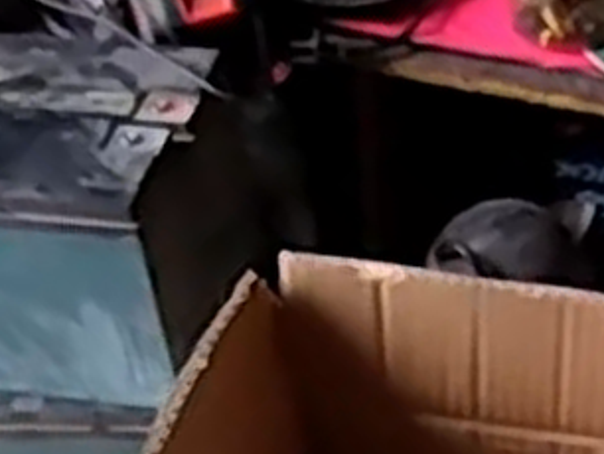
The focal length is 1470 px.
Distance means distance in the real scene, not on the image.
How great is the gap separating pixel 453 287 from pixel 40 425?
15.10 inches

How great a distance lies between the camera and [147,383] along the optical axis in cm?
91.2

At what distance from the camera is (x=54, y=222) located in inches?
32.69

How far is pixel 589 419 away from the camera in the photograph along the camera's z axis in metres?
0.671

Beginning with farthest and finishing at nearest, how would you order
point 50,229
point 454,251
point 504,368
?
point 454,251 → point 50,229 → point 504,368

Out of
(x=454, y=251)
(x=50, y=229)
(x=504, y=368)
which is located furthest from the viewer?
(x=454, y=251)

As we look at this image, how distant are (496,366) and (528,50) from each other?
1.185ft

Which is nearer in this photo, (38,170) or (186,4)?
(38,170)

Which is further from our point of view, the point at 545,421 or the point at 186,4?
the point at 186,4

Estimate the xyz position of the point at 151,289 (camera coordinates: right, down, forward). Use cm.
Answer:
(-8.6, 3.5, 84.9)

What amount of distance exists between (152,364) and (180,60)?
186 mm

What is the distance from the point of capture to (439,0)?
3.395ft

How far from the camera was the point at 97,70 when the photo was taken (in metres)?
0.913

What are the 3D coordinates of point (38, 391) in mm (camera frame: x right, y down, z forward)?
(-165, 103, 940)

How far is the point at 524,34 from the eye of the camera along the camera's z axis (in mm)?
972

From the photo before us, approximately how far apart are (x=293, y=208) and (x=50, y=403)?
0.220 meters

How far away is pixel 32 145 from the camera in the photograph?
86.3 centimetres

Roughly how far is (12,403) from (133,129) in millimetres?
204

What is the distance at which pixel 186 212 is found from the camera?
0.888 meters

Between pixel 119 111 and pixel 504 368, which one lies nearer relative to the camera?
pixel 504 368

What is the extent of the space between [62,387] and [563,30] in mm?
396

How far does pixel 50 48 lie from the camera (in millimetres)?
935

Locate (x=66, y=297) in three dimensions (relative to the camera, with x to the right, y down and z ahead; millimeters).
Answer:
(-138, 41, 878)
